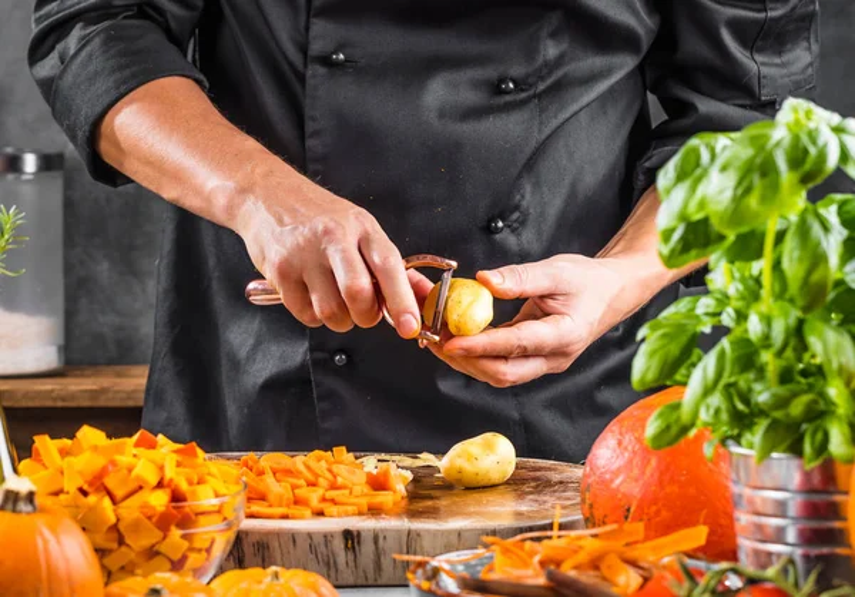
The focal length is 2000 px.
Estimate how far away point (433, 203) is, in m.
1.980
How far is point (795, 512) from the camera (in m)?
1.148
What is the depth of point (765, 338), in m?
1.141
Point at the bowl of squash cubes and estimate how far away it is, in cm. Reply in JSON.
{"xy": [141, 499], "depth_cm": 131.2}
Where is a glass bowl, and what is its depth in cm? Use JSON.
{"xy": [163, 536], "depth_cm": 130.9}
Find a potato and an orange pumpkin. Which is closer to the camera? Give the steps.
Potato: pixel (479, 462), depth: about 174.2 cm
Orange pumpkin: pixel (659, 482), depth: about 131.2 cm
Depths: 131.2 < 174.2
Closer to the camera: orange pumpkin
